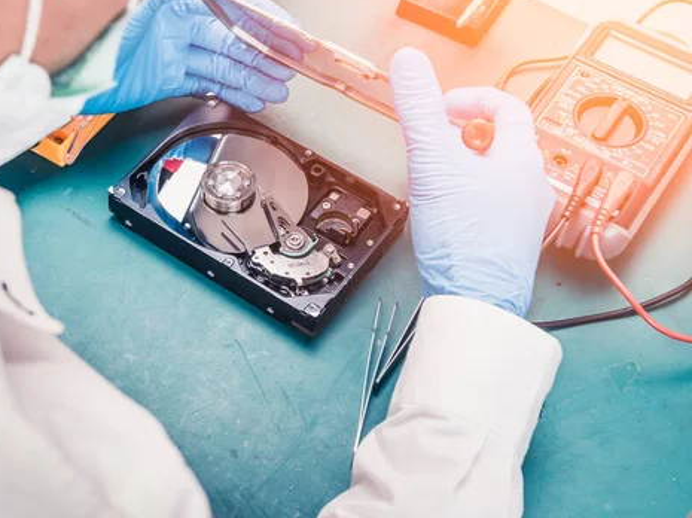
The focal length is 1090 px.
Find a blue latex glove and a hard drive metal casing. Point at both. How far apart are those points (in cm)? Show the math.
Blue latex glove: at (472, 189), depth ≈ 64.3 cm
Hard drive metal casing: at (237, 267), depth ≈ 63.2 cm
Difference in the image plane ≈ 14.6 cm
Depth difference = 64.3 - 63.2 = 1.1 cm
Distance = √(difference in the image plane² + depth difference²) = √(14.6² + 1.1²) = 14.6 cm
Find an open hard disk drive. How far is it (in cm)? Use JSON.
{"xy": [258, 215], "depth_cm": 65.9}
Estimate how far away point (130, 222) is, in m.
0.663
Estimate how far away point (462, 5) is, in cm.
76.0
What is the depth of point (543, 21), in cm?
77.6
